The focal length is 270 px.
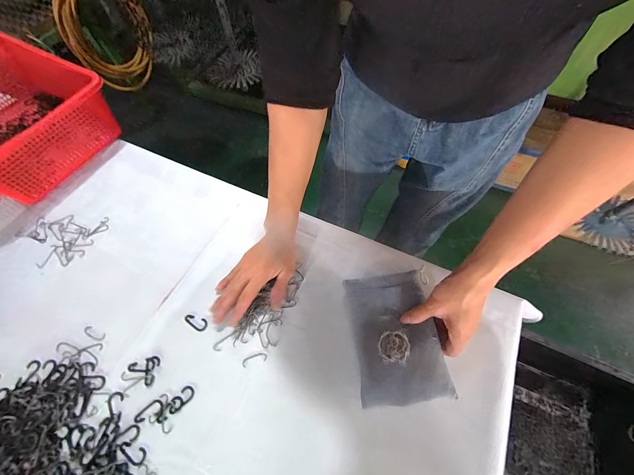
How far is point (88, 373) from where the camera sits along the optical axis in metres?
0.367

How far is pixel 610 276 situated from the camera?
3.254ft

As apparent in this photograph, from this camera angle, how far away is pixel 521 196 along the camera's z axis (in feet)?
0.924

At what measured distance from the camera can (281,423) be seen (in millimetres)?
343

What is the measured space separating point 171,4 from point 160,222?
2.460 feet

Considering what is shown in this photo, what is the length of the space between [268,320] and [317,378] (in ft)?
0.345

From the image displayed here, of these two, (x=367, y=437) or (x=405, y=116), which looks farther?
(x=405, y=116)

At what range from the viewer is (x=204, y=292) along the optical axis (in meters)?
0.424

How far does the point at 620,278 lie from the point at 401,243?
909 millimetres

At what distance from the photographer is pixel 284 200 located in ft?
1.278

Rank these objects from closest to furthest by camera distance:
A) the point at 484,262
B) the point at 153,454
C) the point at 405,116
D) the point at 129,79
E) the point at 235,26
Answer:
the point at 484,262 → the point at 153,454 → the point at 405,116 → the point at 235,26 → the point at 129,79

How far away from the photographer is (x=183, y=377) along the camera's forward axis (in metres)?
0.364

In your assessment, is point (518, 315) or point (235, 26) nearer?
point (518, 315)

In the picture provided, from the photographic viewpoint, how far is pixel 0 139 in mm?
578

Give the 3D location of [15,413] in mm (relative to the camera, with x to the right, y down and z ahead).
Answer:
(-382, 224, 340)

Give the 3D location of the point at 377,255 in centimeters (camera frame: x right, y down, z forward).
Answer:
(9.9, 3.0, 43.7)

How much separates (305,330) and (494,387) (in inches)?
10.15

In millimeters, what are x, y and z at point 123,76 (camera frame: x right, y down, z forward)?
(-869, -726, 1202)

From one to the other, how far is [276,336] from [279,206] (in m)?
0.189

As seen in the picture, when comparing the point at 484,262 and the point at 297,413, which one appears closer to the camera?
the point at 484,262

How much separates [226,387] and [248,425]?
0.054m

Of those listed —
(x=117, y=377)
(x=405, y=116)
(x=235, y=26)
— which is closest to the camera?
(x=117, y=377)

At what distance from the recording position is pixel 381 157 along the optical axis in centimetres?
54.2
